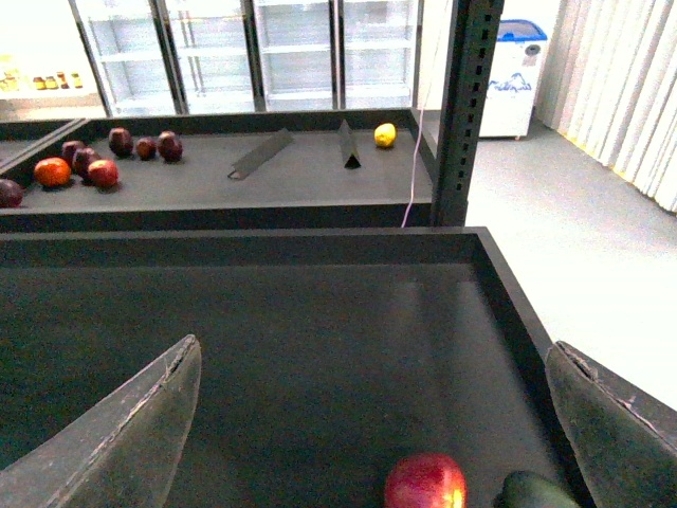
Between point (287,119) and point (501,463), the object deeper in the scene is point (287,119).
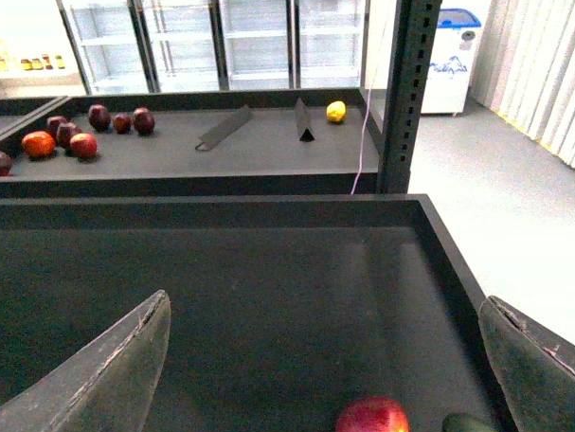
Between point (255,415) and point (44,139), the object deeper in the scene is point (44,139).
